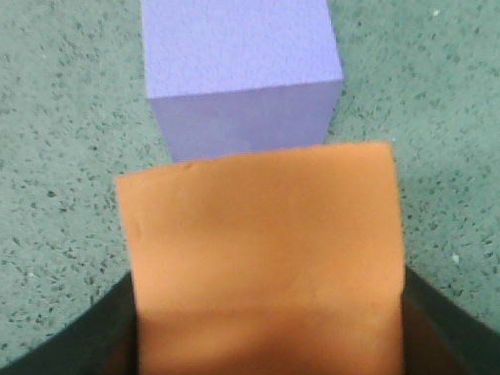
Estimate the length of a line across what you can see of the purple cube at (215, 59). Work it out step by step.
Actual size ~ 5.8 cm
Edges: (146, 65), (336, 51)
Size in pixels = sqrt((336 - 146)**2 + (65 - 51)**2) = 191 px
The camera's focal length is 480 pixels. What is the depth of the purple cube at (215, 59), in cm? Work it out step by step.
Distance = focal length * actual size / size in pixels = 480 * 5.8 / 191 = 14.6 cm
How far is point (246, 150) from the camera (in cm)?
18.5
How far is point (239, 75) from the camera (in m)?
0.14
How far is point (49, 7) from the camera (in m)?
0.23
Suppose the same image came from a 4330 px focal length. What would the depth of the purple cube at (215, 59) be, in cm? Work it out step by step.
Distance = focal length * actual size / size in pixels = 4330 * 5.8 / 191 = 131.5 cm
